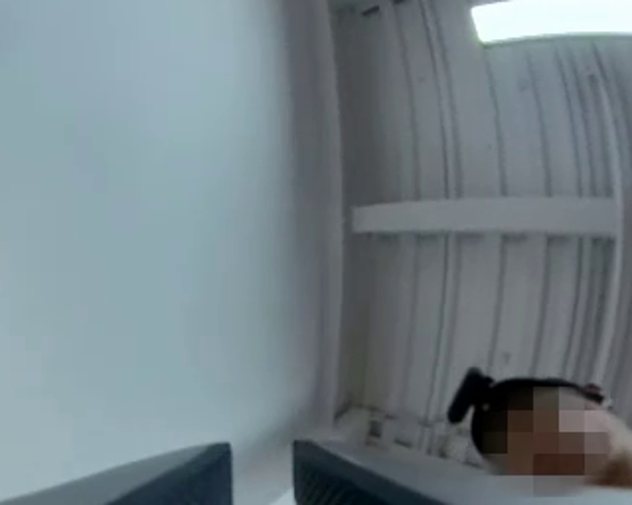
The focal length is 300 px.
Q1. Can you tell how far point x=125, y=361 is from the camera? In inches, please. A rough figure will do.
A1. About 29 inches.

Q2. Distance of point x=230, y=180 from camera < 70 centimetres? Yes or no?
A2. No.

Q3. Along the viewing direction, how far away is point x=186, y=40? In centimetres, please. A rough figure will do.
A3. About 93 centimetres.

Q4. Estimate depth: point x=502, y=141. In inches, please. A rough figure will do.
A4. About 57 inches.

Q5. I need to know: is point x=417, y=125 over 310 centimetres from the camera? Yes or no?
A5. No.

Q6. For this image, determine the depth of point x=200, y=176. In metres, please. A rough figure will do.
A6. About 0.98 metres.

